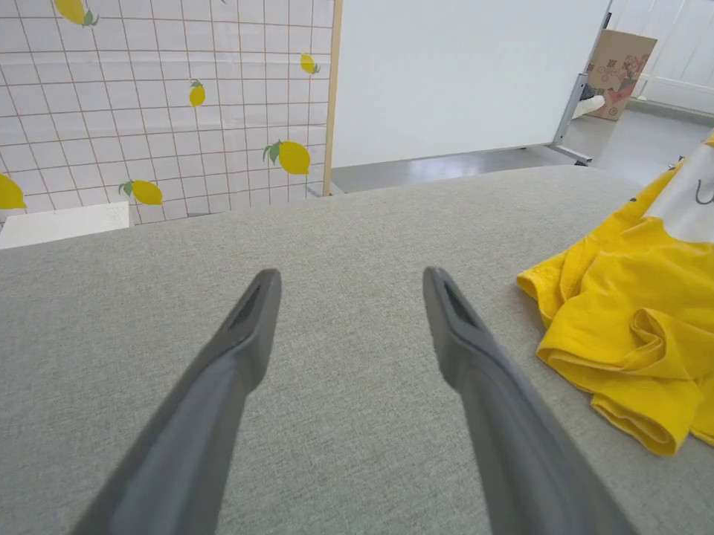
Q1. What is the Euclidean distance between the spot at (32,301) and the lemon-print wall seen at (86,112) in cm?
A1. 56.2

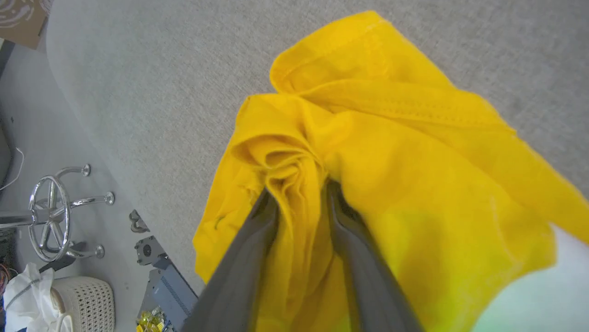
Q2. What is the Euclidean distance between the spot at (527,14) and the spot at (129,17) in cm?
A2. 24.1

